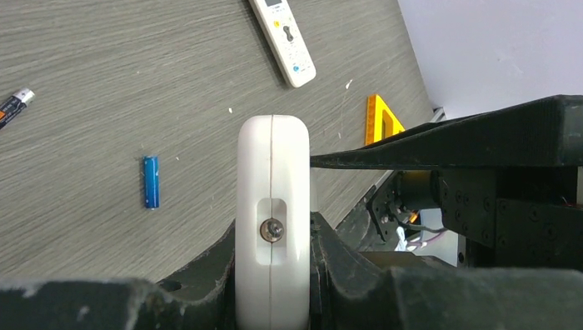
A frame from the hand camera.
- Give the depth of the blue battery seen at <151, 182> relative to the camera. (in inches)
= 11.2
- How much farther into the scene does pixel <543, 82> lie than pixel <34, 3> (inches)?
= 16.6
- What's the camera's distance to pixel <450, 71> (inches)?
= 29.6
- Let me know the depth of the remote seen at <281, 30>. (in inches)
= 16.0
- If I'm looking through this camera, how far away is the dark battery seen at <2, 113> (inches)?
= 8.6
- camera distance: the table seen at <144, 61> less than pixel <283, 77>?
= Yes
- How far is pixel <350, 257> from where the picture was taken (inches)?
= 3.5
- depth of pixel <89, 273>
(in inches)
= 9.9
